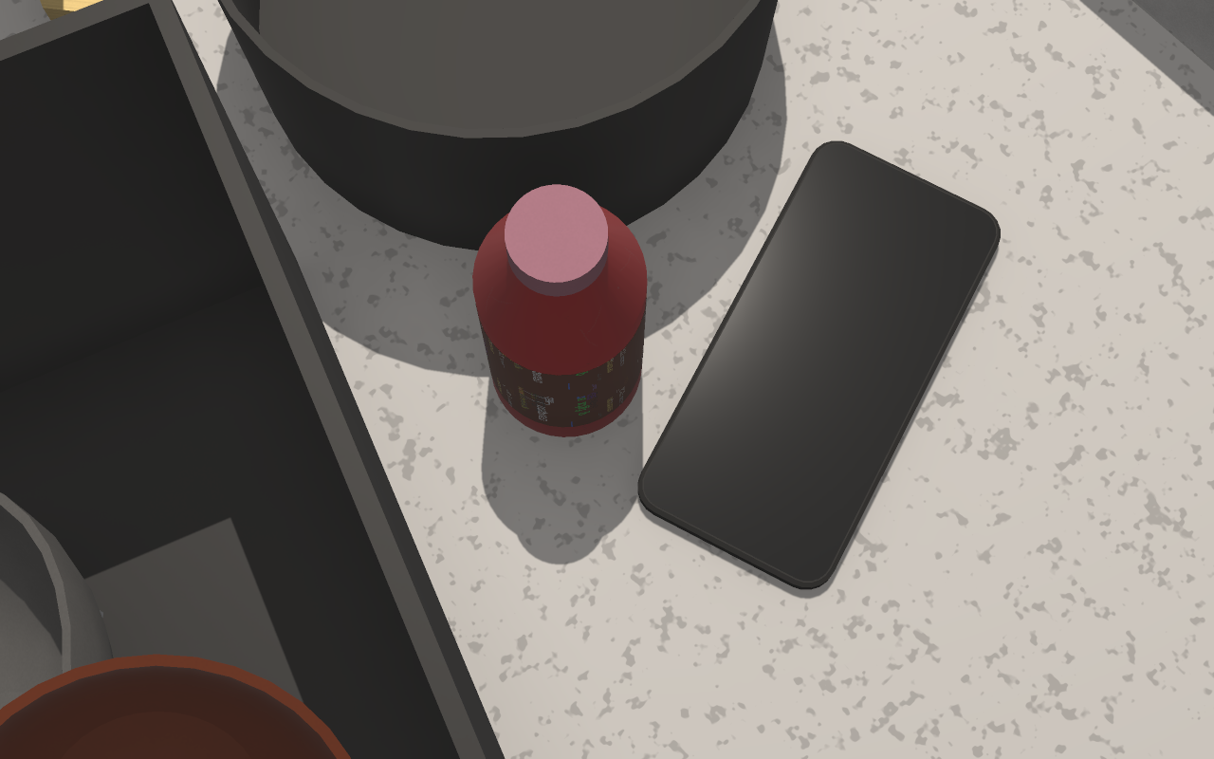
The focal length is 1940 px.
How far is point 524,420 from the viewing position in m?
0.680

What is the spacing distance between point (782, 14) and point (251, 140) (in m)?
0.204

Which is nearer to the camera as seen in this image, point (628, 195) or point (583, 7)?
point (628, 195)

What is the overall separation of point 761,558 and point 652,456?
5.1 cm

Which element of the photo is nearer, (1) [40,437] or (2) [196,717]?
(2) [196,717]

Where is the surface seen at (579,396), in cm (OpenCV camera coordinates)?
(-0.9, 0.5, 63.3)

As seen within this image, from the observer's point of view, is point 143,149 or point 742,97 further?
point 742,97

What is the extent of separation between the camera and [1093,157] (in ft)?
2.340

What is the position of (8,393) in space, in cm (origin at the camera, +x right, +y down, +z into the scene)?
(-21.2, 0.5, 68.7)

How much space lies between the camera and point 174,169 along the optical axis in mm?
582

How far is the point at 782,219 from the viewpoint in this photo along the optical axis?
698 millimetres

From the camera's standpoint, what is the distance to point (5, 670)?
61.8cm

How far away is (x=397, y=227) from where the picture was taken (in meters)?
0.701

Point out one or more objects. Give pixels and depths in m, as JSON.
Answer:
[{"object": "bottle", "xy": [561, 311], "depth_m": 0.576}]

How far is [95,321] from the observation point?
2.177 feet

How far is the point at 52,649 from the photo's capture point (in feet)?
1.995

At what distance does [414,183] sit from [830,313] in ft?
0.511

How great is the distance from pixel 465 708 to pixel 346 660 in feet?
0.737
